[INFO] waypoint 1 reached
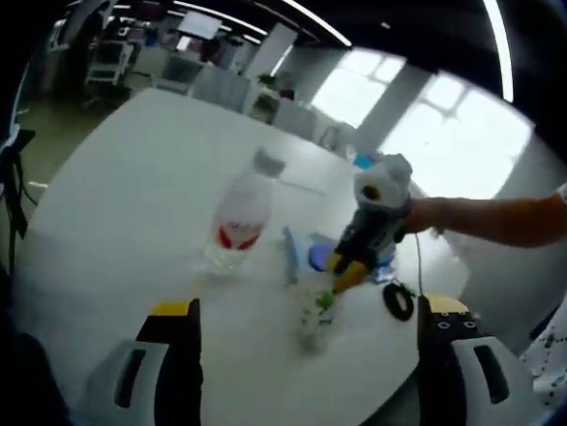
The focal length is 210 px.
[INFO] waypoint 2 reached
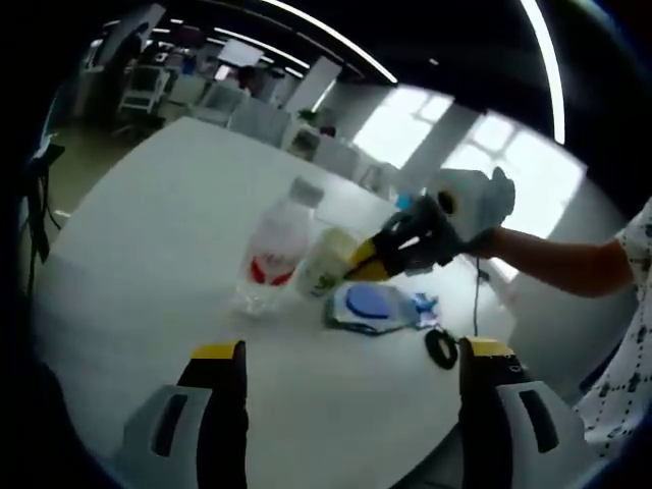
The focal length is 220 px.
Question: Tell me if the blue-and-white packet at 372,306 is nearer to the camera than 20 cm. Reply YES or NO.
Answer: NO

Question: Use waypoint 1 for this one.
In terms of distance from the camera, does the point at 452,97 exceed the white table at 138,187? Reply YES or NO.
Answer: YES

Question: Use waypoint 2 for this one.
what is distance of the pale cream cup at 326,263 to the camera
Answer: approximately 24.2 cm

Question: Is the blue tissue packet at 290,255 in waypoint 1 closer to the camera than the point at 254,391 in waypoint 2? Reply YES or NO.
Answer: NO

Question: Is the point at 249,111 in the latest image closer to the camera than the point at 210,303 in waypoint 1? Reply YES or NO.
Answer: NO

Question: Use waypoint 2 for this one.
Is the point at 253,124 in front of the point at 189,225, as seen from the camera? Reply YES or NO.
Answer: NO

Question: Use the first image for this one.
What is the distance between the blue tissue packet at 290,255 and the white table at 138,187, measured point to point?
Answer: approximately 30.3 cm

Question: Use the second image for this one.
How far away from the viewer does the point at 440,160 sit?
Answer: approximately 274.9 cm

